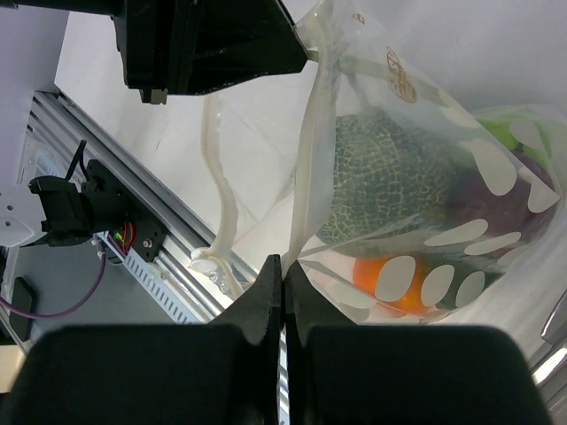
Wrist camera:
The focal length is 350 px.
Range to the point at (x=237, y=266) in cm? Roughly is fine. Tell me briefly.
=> 46 centimeters from the camera.
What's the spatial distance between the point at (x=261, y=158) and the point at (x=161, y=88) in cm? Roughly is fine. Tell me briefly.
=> Approximately 26 centimeters.
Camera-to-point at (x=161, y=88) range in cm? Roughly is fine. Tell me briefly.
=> Roughly 15 centimeters.
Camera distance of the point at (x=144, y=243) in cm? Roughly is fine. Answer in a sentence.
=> I'd estimate 52 centimeters.
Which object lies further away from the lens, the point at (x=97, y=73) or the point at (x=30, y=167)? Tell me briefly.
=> Looks like the point at (x=30, y=167).
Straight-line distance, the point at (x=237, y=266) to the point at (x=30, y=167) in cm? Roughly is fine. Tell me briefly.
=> approx 53 centimeters
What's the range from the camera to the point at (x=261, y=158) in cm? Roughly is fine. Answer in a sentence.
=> Its depth is about 41 centimeters.
